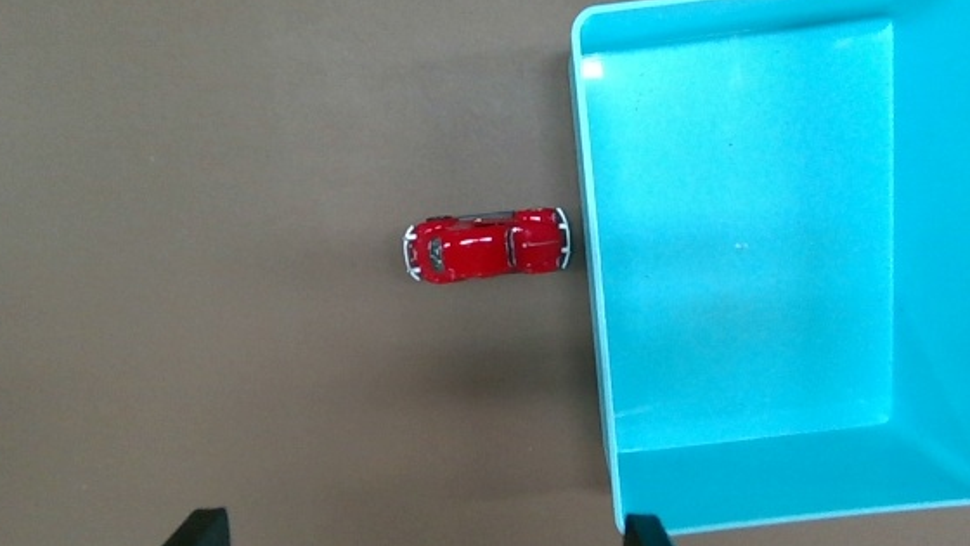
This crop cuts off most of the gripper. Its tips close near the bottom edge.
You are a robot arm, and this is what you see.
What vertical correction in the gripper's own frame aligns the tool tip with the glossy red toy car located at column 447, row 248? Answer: 5 centimeters up
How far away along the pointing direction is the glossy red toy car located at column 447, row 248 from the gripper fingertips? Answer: 29 centimeters
